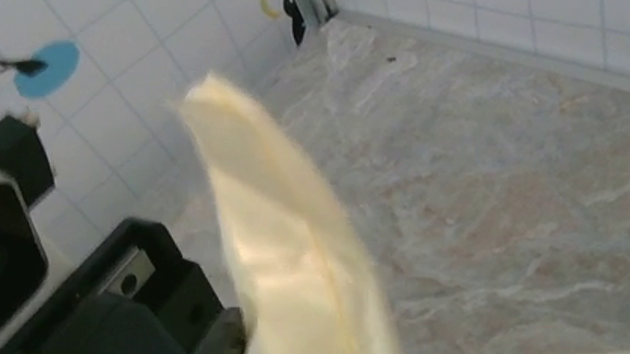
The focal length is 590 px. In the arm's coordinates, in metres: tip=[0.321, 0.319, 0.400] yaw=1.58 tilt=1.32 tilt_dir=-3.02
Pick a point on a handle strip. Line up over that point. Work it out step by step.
Handle strip: pixel (299, 321)
Going straight down, the gripper lands at: (288, 336)
Offset right in the image ≈ 0.008 m
Offset up in the image ≈ -0.007 m, ignoring height (the point only appears above the landing spot because of the viewpoint)
Image right, in the arm's axes = (cos(yaw), sin(yaw)) = (cos(1.58), sin(1.58)) = (-0.009, 1.000)
Image up, in the arm's axes = (-sin(yaw), cos(yaw)) = (-1.000, -0.009)
Move = offset right · image right + offset up · image up = 0.008 · (-0.009, 1.000) + (-0.007) · (-1.000, -0.009) = (0.007, 0.008) m
Goal = tip + move = (0.321, 0.319) + (0.007, 0.008) = (0.328, 0.327) m
Length of the move = √(0.007² + 0.008²) = 0.011 m
Lined up to begin with (within 0.02 m)? 0.011 < 0.02, so yes
